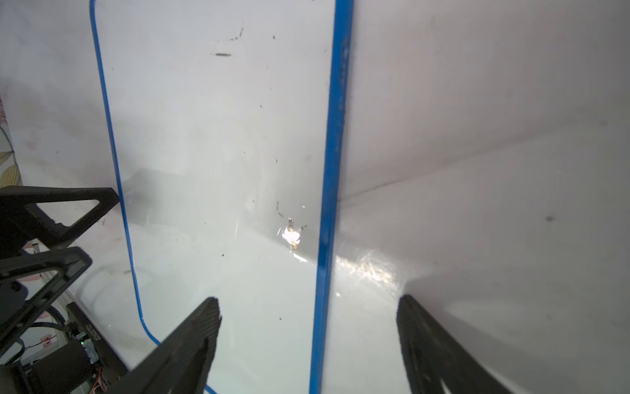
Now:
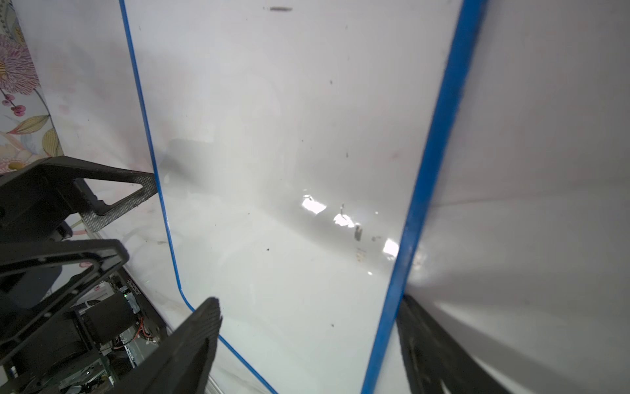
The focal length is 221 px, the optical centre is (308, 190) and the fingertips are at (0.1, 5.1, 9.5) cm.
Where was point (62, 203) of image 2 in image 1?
[18, 231]
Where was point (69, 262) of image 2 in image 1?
[31, 273]
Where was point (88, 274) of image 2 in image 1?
[51, 284]
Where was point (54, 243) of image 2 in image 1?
[16, 258]
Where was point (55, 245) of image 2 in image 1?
[17, 259]
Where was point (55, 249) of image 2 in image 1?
[18, 262]
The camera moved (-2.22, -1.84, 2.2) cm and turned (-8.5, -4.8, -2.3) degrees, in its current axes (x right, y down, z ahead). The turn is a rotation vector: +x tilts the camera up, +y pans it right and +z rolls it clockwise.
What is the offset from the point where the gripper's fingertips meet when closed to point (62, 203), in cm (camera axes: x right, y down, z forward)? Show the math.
Match in image 1: (18, 231)
Lens distortion: small, but non-square pixels can throw off triangulation
Estimated depth ≈ 17.7 cm
Right of the camera = (x − centre x) × depth ÷ focal length = (62 − 308) × 17.7 ÷ 221 = -19.7 cm
Down from the camera = (y − centre y) × depth ÷ focal length = (203 − 190) × 17.7 ÷ 221 = 1.0 cm
Offset = (right, down, depth) − fingertips = (-19.7, 1.0, 17.7) − (0.1, 5.1, 9.5) = (-19.8, -4.1, 8.2) cm
Would closing now pinch that exact spot? no
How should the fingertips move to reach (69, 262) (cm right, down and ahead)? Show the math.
Match in image 1: (31, 273)
Lens distortion: small
With the camera's turn undone = (31, 273) rotated by (8.5, 4.8, 2.3) degrees = (81, 222)
Shift in y = 222 − 262 = -40 px
Pixels from centre = 222 − 190 = 32 px
Depth = (focal length × move down − pixels from centre × move ahead) ÷ shift = (221 × (-1.84) − 32 × 2.2) ÷ (-40) = (-406.64 − 70.4) ÷ (-40) = -477.04 ÷ (-40) = 11.9 cm
Right of the camera ≈ -12.9 cm
Down from the camera ≈ 3.6 cm
Offset = (right, down, depth) − fingertips = (-12.9, 3.6, 11.9) − (0.1, 5.1, 9.5) = (-13.0, -1.5, 2.4) cm
Would closing now pinch that exact spot? no
